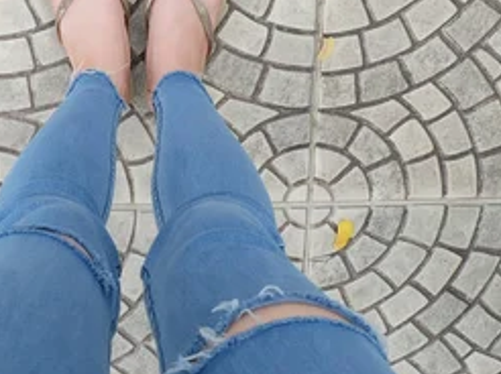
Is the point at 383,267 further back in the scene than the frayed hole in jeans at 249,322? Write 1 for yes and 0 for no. 1
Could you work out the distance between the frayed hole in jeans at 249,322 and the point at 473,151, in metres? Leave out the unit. 0.56
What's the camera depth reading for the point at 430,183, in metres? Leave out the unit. 1.44
